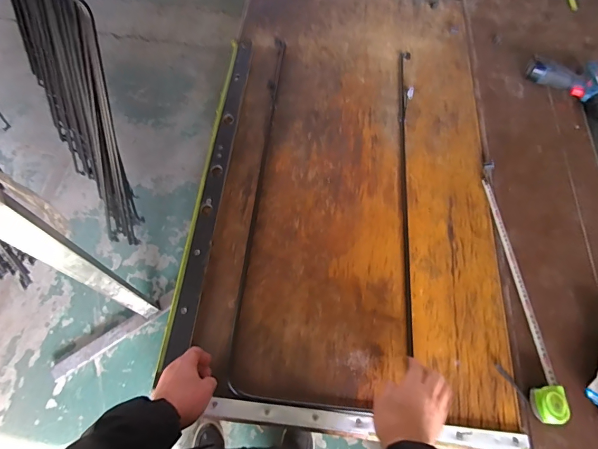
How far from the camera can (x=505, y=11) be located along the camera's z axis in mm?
1117

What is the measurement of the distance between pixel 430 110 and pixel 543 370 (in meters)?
0.625

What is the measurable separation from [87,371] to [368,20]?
1.506 m

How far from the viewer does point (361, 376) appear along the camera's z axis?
0.676 meters

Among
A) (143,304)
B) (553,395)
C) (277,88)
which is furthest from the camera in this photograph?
(143,304)

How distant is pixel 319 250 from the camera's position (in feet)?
2.528

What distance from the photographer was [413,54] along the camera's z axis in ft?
3.376

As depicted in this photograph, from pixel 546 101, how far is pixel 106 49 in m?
1.994

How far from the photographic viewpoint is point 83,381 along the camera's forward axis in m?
1.331

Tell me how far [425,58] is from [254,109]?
19.74 inches

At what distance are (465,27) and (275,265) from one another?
89.3 centimetres

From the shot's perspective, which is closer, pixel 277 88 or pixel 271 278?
pixel 271 278

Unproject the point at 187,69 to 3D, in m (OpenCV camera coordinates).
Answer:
(-0.612, -0.842, 1.989)

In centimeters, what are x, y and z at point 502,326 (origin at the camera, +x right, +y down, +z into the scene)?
(39.1, 19.6, 72.3)

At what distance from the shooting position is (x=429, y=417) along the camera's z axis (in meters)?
0.551

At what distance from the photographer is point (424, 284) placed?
744 millimetres

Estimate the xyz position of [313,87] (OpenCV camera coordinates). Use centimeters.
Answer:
(3.5, -34.9, 94.3)

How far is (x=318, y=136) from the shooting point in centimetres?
89.9

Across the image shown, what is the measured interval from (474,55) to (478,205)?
47.3 centimetres

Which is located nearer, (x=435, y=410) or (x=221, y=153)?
(x=435, y=410)

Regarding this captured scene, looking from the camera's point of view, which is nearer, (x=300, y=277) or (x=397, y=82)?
(x=300, y=277)

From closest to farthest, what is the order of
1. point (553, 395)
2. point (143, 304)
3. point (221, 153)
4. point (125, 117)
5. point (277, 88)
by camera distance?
1. point (553, 395)
2. point (221, 153)
3. point (277, 88)
4. point (143, 304)
5. point (125, 117)

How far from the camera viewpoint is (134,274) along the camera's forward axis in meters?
1.455
